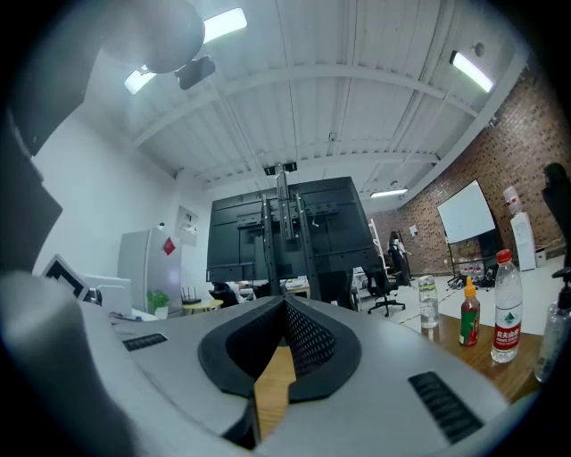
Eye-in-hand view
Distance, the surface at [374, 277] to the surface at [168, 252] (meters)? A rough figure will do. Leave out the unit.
3.2
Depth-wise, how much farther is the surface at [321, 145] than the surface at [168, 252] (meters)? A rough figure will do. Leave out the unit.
1.0
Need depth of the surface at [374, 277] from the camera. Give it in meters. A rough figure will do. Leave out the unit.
2.2
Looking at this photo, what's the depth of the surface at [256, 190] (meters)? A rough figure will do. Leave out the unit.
3.3
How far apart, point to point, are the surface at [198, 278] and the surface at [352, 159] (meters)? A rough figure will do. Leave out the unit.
3.7
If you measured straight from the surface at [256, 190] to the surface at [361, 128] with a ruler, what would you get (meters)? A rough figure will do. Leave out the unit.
2.7
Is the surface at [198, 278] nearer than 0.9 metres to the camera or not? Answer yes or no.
no
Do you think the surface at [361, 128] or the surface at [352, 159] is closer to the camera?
surface at [361, 128]
